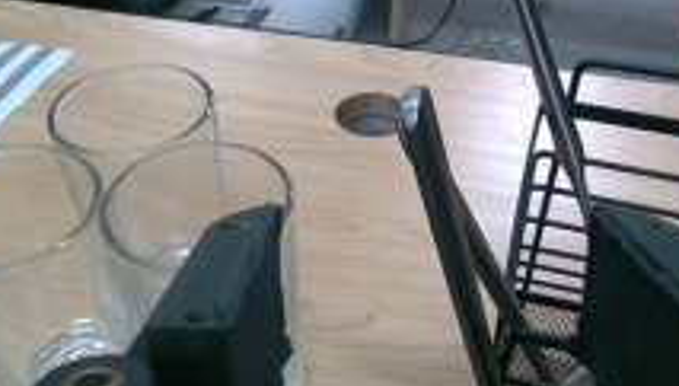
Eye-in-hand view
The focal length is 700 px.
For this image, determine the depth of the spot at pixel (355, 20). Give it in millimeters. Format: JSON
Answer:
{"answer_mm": 1809}
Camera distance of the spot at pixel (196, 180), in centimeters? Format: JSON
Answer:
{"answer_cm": 25.7}
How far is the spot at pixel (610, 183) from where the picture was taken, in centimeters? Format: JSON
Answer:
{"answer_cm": 39.6}
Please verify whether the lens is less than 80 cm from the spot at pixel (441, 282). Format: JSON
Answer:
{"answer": true}
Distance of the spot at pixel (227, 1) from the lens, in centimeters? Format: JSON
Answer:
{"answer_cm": 198.9}
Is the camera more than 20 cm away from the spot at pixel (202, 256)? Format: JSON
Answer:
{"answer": false}
